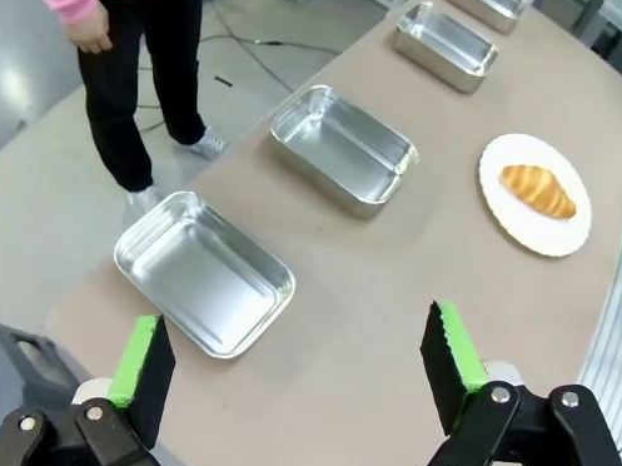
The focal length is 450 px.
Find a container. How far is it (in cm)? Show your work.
Location: (331, 140)
Edges: (289, 104), (395, 190)
Apparent span = sqrt((395 - 289)**2 + (190 - 104)**2) = 136 px
Physical span ~ 18.8 cm
Depth = focal length * physical span / apparent span = 450 * 18.8 / 136 = 62.2 cm
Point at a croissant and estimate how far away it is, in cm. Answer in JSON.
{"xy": [533, 184], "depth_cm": 60.5}
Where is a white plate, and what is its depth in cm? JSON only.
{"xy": [551, 237], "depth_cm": 59.4}
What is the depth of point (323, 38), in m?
2.116
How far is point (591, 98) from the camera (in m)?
0.788
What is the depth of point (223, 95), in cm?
188.5
